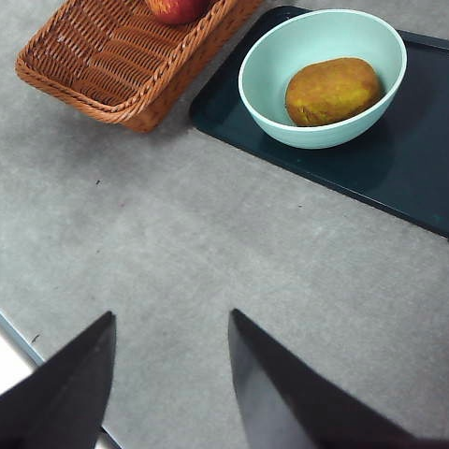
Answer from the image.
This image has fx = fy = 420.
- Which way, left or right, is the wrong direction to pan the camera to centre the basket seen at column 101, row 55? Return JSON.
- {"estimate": "right"}
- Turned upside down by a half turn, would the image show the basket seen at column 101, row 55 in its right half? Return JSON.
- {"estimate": "yes"}
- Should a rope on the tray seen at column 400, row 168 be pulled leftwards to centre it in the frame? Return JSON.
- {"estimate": "yes"}
